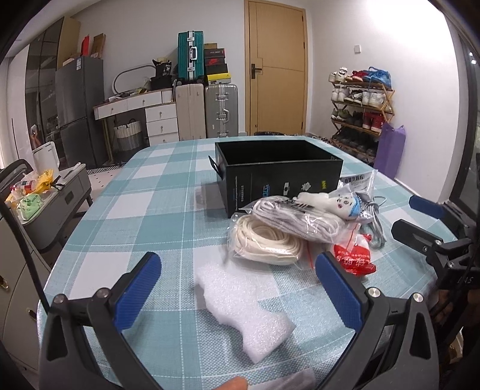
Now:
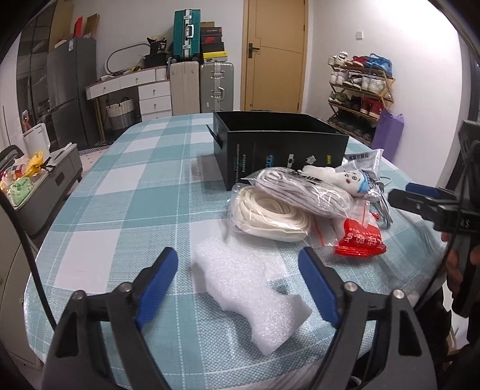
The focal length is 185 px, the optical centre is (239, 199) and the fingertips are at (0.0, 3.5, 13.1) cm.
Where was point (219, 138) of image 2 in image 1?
[219, 168]
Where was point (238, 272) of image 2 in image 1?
[232, 292]
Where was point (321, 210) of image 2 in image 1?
[310, 236]
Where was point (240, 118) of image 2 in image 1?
[240, 149]
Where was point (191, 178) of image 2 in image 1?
[195, 206]
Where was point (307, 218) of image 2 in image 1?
[299, 243]
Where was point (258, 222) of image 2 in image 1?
[252, 248]
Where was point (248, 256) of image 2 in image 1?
[243, 278]
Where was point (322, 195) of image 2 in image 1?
[311, 222]
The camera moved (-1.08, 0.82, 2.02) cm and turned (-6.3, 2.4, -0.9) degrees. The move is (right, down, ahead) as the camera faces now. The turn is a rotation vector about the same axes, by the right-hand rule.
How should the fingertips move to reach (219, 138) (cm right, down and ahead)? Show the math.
Match in image 1: (219, 168)
Lens distortion: small
Corrected for the turn = (219, 168) rotated by (6.3, -2.4, 0.9) degrees = (211, 146)
Shift in x = 211 - 219 = -8 px, too small to triangulate
Depth by eye ≈ 23.5 cm
Right of the camera ≈ -2.7 cm
Down from the camera ≈ -8.2 cm
Offset = (right, down, depth) - fingertips = (-2.7, -8.2, 23.5) - (0.0, 3.5, 13.1) = (-2.7, -11.7, 10.4) cm
Between the fingers? no
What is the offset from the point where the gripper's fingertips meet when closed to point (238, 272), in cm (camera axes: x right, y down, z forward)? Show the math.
Match in image 1: (232, 292)
Lens distortion: small
Corrected for the turn = (232, 292) rotated by (6.3, -2.4, 0.9) degrees = (223, 268)
Shift in x = 223 - 238 = -15 px
Pixels from centre = 223 - 239 = -16 px
Depth = (focal length × move right - pixels from centre × move ahead) / shift = (185 × (-1.08) - (-16) × 2.02) / (-15) = (-199.8 - (-32.32)) / (-15) = -167.48 / (-15) = 11.2 cm
Right of the camera ≈ -0.1 cm
Down from the camera ≈ 4.7 cm
Offset = (right, down, depth) - fingertips = (-0.1, 4.7, 11.2) - (0.0, 3.5, 13.1) = (-0.1, 1.2, -1.9) cm
Between the fingers? yes
